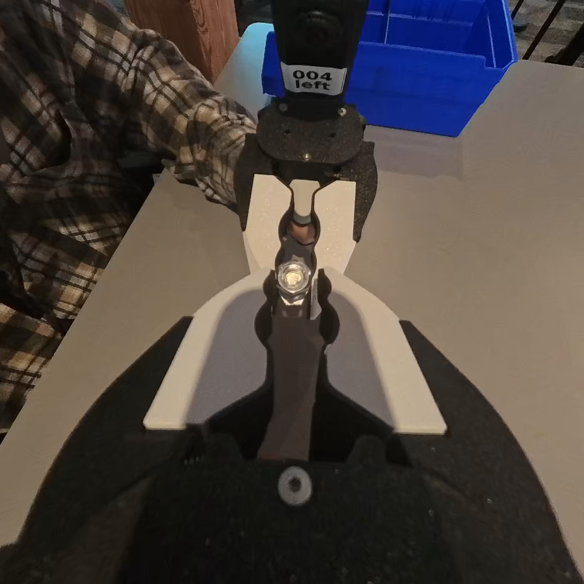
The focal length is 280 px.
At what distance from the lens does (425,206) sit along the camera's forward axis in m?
0.350

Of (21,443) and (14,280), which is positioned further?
(14,280)

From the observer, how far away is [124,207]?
39.3 centimetres

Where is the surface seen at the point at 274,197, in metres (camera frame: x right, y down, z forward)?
(-0.011, -0.062, 0.185)

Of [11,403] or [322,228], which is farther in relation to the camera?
[11,403]

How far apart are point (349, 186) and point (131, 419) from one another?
0.564ft

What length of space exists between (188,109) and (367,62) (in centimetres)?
21.7

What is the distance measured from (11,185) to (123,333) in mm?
161

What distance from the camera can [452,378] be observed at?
0.074 metres

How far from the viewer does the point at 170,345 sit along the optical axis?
8.4 centimetres

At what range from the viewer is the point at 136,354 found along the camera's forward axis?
0.906 feet

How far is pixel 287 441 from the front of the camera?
245 millimetres

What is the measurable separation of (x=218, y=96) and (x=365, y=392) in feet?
1.189

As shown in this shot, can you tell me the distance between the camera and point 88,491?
5.2 cm

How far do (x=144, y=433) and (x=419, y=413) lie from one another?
6.2 centimetres

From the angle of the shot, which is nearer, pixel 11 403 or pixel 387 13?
pixel 11 403

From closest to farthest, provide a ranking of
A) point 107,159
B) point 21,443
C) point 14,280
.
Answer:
1. point 21,443
2. point 14,280
3. point 107,159

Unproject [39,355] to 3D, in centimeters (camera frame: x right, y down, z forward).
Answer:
(-25.9, 6.4, 29.5)

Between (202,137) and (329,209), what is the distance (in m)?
0.202

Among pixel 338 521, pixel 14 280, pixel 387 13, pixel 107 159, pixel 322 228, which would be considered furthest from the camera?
pixel 387 13

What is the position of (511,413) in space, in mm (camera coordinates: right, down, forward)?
(200, 110, 253)

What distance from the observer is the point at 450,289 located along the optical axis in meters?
0.304

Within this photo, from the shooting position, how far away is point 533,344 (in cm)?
27.7
